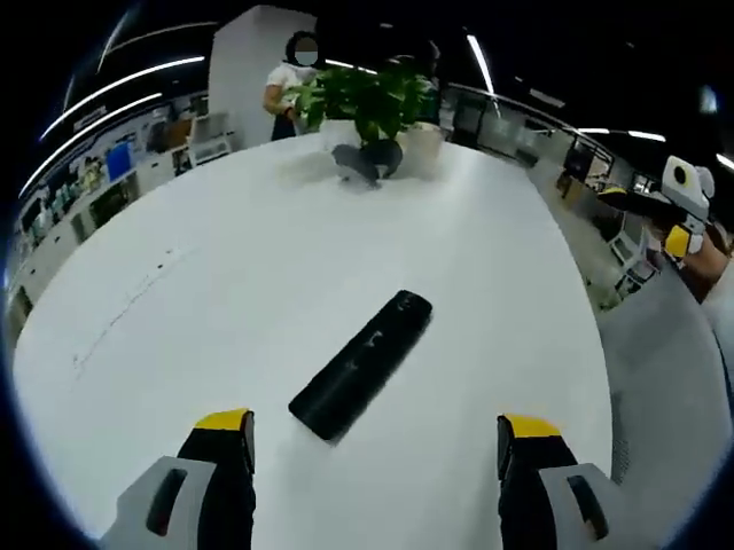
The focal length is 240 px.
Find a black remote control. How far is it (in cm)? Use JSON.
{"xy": [340, 392], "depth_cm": 15.5}
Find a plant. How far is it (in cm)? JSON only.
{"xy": [383, 102], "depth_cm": 39.9}
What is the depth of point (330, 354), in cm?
19.1
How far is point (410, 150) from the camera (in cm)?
48.6
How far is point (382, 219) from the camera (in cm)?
35.7
